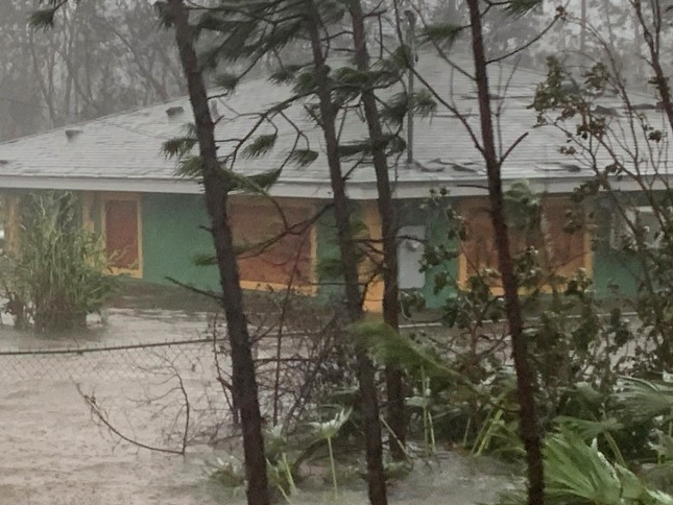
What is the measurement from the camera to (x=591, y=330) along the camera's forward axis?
8939 mm

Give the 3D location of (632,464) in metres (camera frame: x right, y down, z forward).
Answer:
(1.91, 1.37, 7.88)

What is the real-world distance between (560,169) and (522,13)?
13.3 metres

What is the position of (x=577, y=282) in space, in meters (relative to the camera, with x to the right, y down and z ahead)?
(1.79, 0.22, 9.12)

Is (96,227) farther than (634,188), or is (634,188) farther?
(96,227)

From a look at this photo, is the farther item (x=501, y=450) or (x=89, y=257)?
(x=89, y=257)

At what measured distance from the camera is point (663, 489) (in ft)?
22.8

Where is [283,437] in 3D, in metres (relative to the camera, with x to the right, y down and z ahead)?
(-0.39, 1.37, 8.98)

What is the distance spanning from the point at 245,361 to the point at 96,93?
150 ft

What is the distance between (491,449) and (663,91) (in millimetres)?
3290

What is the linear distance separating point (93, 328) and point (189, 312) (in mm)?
2597

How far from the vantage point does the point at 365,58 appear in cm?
821

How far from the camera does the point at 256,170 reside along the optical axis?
1886 centimetres

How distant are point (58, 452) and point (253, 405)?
13.7ft

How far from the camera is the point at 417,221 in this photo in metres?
18.0

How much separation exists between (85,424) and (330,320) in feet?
9.83

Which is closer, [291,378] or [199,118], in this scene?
[199,118]

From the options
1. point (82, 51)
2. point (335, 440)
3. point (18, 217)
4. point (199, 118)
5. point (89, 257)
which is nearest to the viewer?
point (199, 118)

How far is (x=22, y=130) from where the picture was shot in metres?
51.6

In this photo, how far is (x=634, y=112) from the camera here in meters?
9.13

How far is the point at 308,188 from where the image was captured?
17.8 metres

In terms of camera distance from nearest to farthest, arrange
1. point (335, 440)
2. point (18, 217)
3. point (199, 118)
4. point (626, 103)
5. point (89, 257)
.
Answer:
point (199, 118)
point (626, 103)
point (335, 440)
point (89, 257)
point (18, 217)

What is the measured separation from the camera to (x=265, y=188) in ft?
22.5
